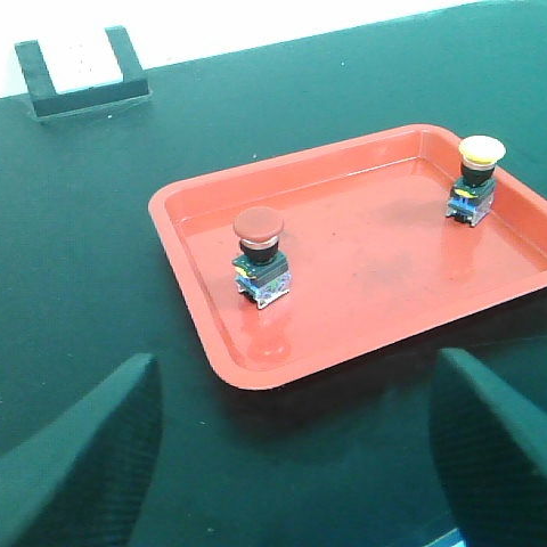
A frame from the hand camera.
lateral offset of the tray from the gripper fingers? (in m) right: 0.080
Along the direction of approach, how far does the tray lie ahead of the tips? (in m) 0.344
